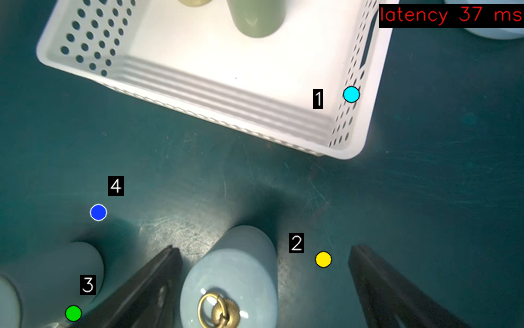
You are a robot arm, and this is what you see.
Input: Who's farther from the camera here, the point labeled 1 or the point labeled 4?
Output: The point labeled 4.
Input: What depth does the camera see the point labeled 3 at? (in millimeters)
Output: 221 mm.
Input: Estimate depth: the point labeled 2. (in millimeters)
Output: Its depth is about 230 mm.
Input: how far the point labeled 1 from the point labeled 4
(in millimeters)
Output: Around 355 mm.
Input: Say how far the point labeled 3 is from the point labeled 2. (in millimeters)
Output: Around 310 mm, point to point.
